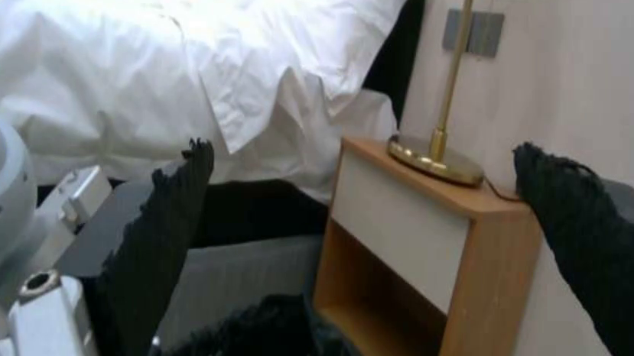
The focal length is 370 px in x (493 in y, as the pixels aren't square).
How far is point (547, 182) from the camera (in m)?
0.112
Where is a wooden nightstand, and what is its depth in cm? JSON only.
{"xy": [428, 260], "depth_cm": 72.2}
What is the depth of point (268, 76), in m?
0.727
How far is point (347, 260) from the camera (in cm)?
103.0
